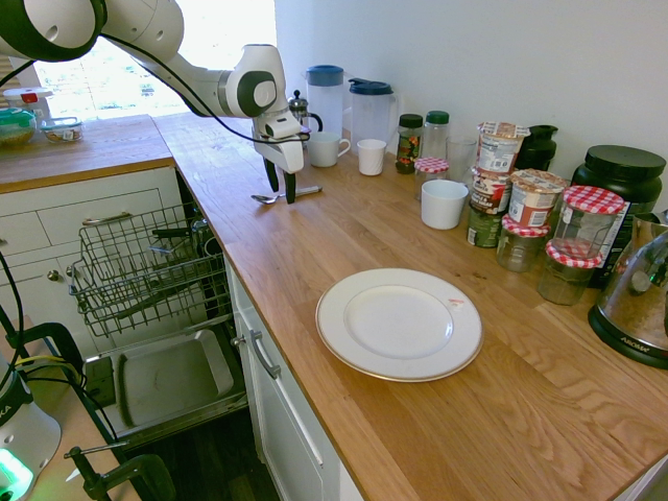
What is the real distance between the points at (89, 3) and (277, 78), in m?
0.43
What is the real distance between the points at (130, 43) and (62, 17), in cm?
16.0
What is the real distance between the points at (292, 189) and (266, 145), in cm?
11.8
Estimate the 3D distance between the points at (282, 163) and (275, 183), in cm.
13.8
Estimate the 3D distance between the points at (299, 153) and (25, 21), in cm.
53.0
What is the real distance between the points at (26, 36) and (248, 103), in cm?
39.7
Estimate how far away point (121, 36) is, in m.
0.54
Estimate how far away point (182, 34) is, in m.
0.60
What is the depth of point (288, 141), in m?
0.86
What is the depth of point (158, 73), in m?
0.71
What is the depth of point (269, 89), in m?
0.79
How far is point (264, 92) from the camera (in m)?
0.78
